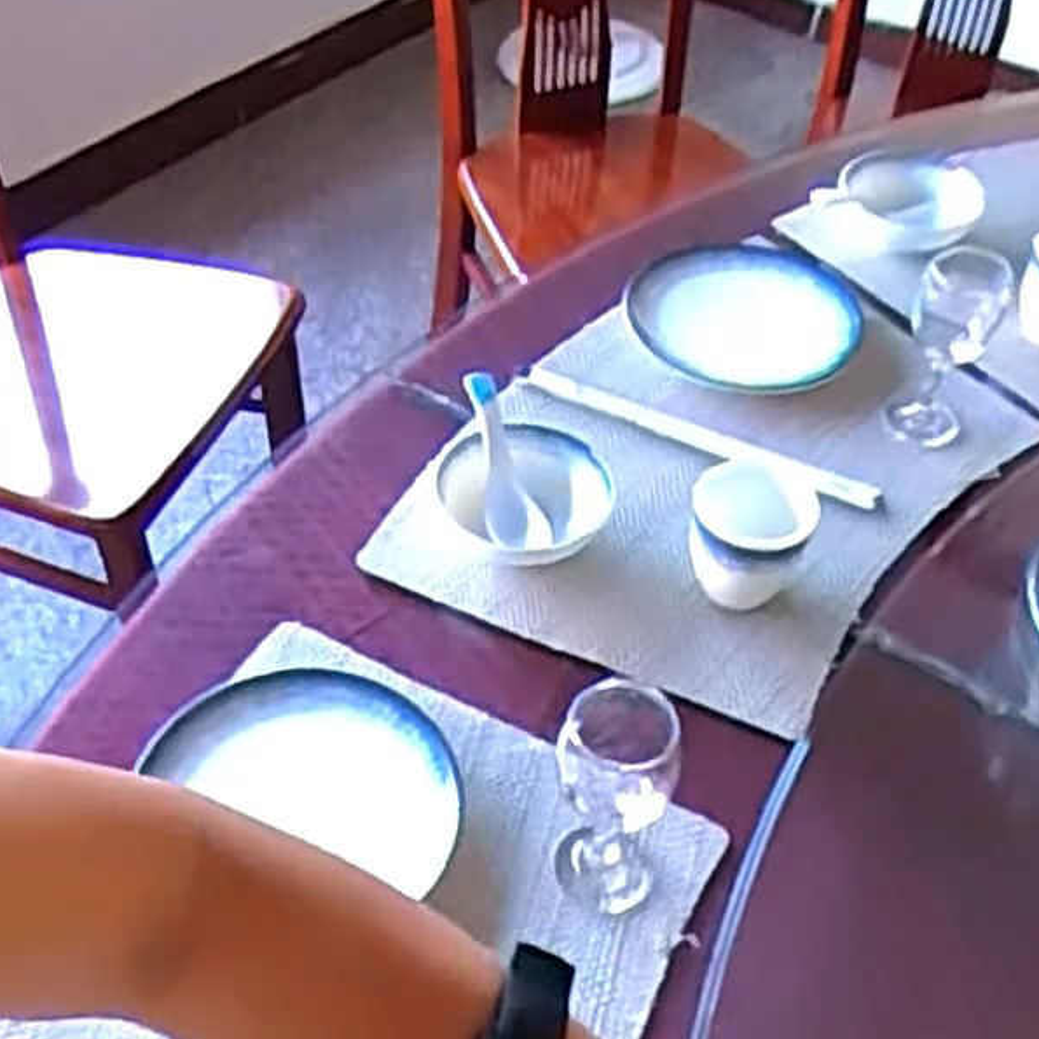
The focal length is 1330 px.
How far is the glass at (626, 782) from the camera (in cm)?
67.0
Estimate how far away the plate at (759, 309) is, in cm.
103.4
